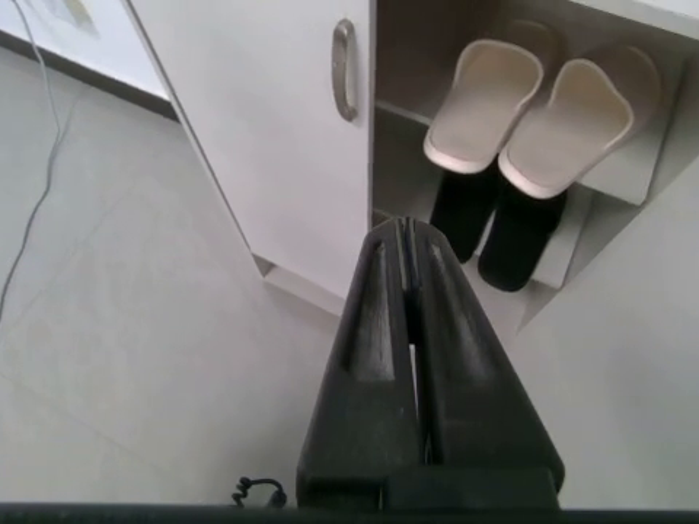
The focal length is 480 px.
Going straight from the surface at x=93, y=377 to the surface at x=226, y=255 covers 39.8 centimeters.
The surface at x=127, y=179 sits 127.1 centimeters from the camera.
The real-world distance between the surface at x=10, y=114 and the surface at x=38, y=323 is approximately 66.2 centimeters.
